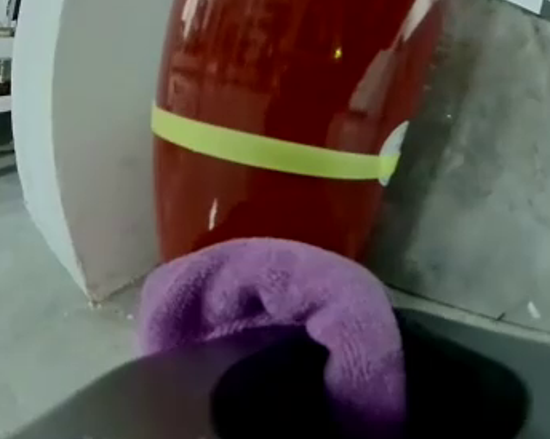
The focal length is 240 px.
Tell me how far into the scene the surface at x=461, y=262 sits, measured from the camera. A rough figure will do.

about 18 centimetres

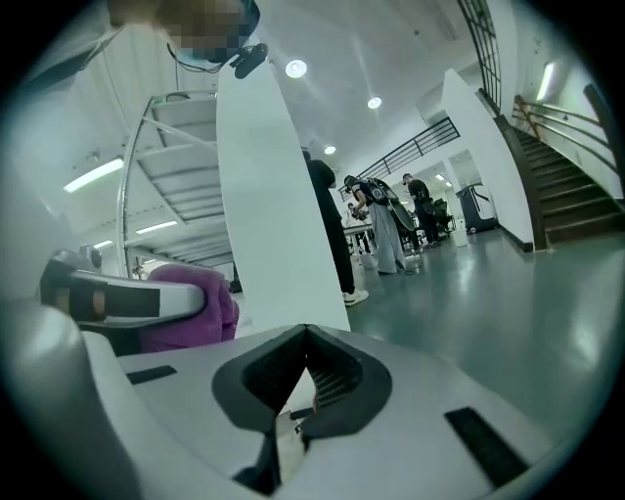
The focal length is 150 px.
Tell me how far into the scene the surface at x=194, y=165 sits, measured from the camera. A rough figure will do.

about 62 centimetres

